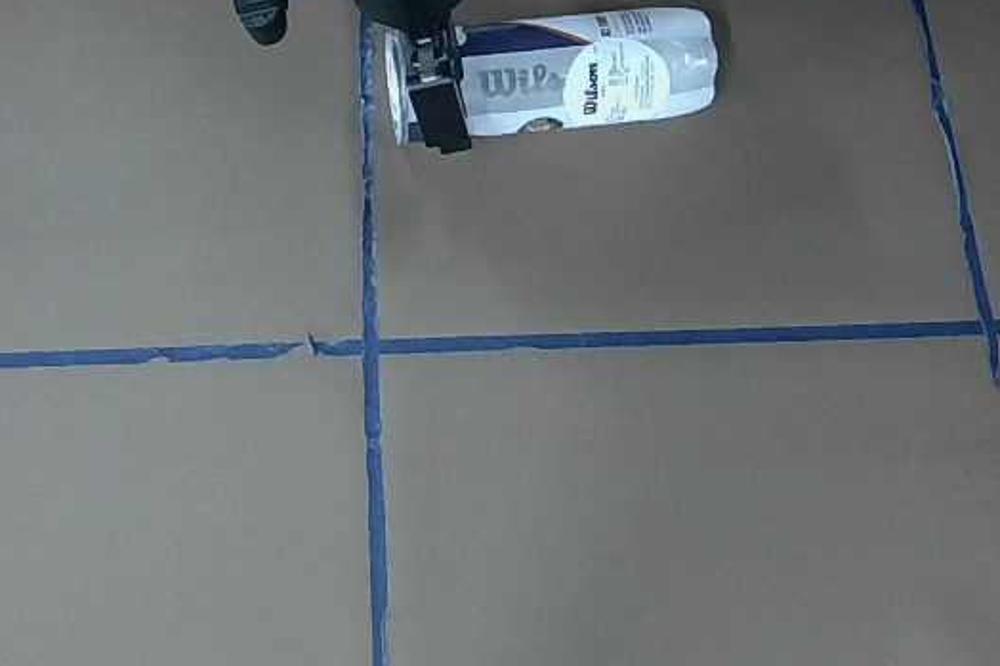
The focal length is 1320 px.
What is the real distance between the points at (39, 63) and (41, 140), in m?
0.059
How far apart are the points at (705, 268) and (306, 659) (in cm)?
35.0
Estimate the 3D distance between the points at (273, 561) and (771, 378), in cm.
33.0
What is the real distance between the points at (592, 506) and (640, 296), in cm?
13.9
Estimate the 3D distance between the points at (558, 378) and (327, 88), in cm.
25.7
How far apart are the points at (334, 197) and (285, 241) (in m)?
0.045
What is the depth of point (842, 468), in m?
0.815
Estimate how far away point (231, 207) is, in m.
0.869
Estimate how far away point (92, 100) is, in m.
0.895
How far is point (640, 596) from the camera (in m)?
0.778
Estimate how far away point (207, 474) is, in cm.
80.0
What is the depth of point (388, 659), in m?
0.757
